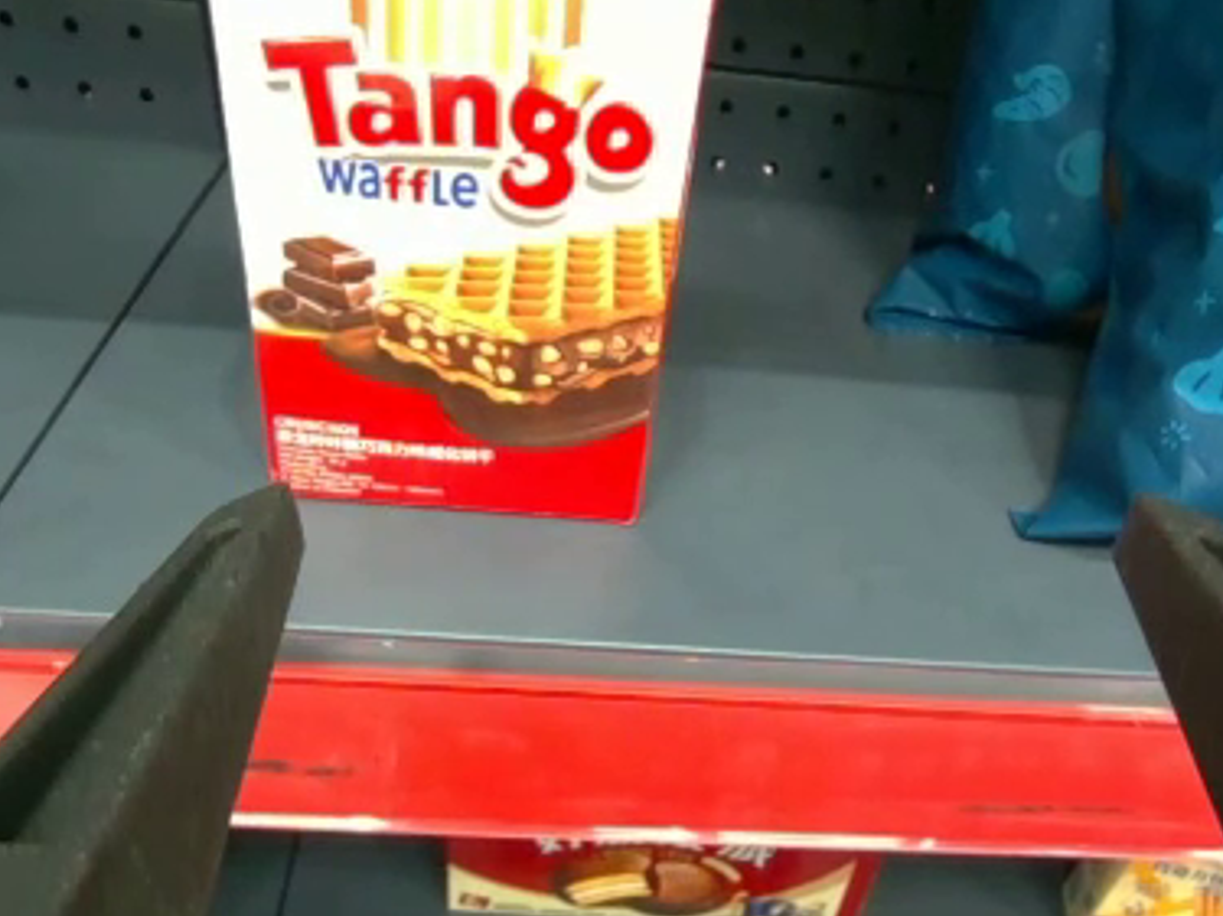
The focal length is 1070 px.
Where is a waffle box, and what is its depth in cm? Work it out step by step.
Location: (520, 878)
Edges: (447, 869), (867, 893)
Apparent span = √((867 − 447)² + (893 − 869)²) = 421 px
True span ≈ 27.3 cm
Distance from the camera = focal length × true span ÷ apparent span = 1070 × 27.3 ÷ 421 = 69.4 cm
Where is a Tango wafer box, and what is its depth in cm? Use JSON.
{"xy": [461, 105], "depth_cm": 24.1}
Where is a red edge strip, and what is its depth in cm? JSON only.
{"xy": [409, 751], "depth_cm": 27.3}
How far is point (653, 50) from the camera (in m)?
0.23
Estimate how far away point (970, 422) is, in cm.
37.7
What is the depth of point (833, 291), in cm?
44.5
